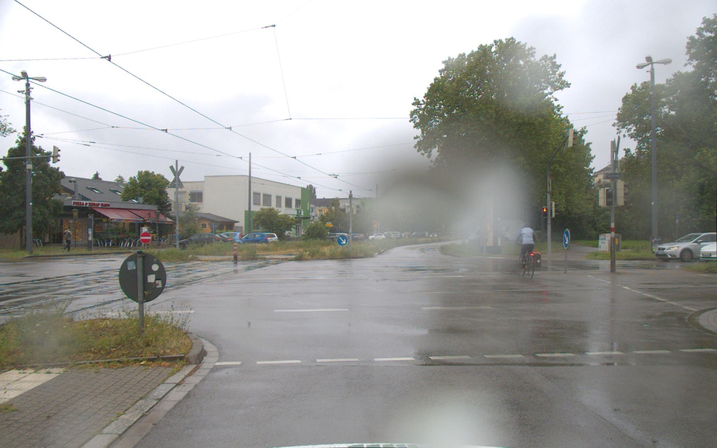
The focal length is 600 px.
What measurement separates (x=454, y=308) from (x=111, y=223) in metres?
48.2

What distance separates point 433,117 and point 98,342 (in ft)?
152

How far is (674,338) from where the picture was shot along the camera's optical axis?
8878mm

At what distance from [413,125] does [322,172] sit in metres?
21.2

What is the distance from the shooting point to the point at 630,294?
1440 cm

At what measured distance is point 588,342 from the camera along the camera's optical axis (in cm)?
855

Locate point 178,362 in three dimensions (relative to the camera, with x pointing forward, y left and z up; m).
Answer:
(6.66, 2.06, -1.50)

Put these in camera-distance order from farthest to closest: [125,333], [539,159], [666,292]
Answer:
[539,159] → [666,292] → [125,333]

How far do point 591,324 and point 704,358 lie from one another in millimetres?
2714

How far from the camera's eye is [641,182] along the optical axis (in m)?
41.3

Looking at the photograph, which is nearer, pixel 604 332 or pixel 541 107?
pixel 604 332

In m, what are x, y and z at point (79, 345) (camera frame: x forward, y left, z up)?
(7.18, 3.39, -1.42)

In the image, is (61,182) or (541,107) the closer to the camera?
(541,107)

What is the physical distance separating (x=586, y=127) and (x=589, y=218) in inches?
1137

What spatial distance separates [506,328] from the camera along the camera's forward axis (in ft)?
31.3

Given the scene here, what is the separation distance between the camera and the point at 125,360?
265 inches

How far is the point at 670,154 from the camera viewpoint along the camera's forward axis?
37.5 metres

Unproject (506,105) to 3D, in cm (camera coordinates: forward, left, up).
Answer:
(4546, -1073, 825)

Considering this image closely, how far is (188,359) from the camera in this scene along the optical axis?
22.2 ft

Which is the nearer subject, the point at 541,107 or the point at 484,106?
the point at 541,107

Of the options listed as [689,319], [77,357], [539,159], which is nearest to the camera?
[77,357]

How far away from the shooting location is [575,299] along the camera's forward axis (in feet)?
44.8

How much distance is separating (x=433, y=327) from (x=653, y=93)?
103 ft
